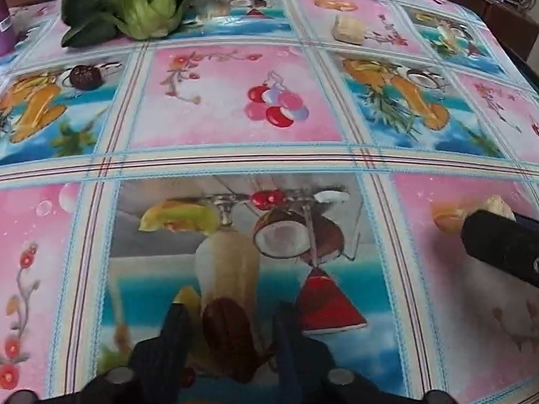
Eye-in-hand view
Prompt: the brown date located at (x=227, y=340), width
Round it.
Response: About 2 centimeters.

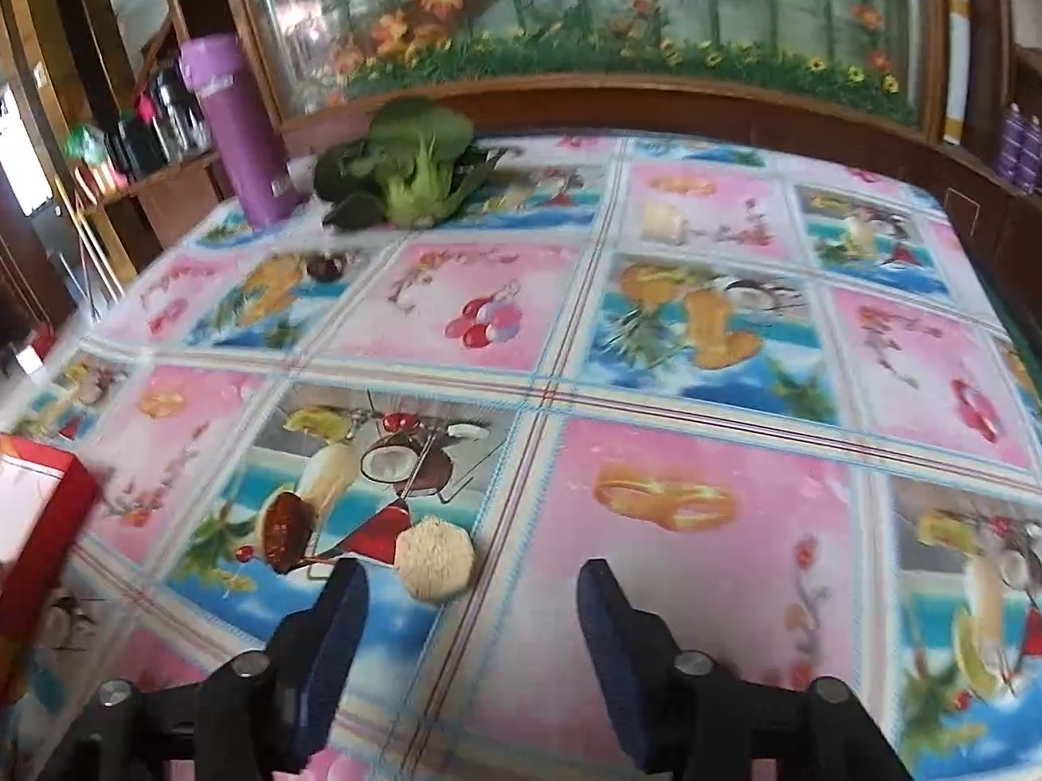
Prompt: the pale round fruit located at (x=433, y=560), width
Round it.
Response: About 3 centimeters.

